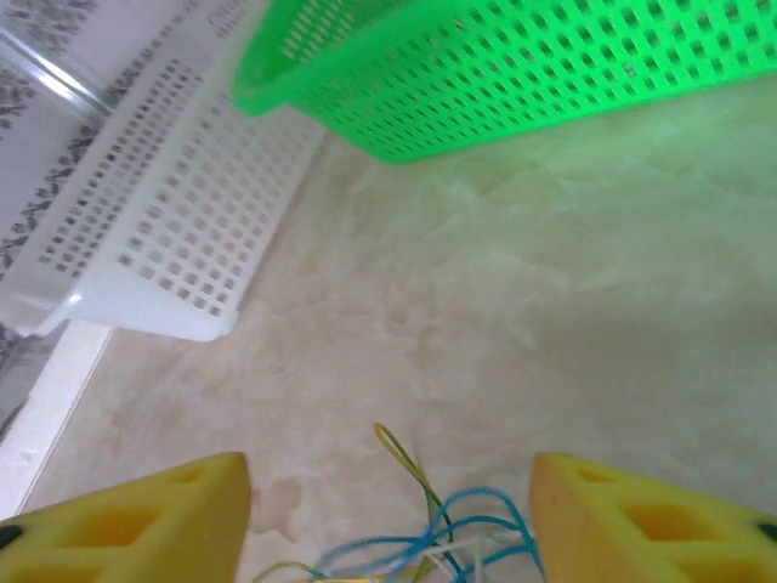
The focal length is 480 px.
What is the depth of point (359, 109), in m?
0.24
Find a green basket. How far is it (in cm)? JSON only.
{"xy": [414, 79], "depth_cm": 20.5}
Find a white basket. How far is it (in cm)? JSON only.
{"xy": [154, 236], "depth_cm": 26.9}
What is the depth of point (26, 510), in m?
0.41
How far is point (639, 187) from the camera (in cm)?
18.7
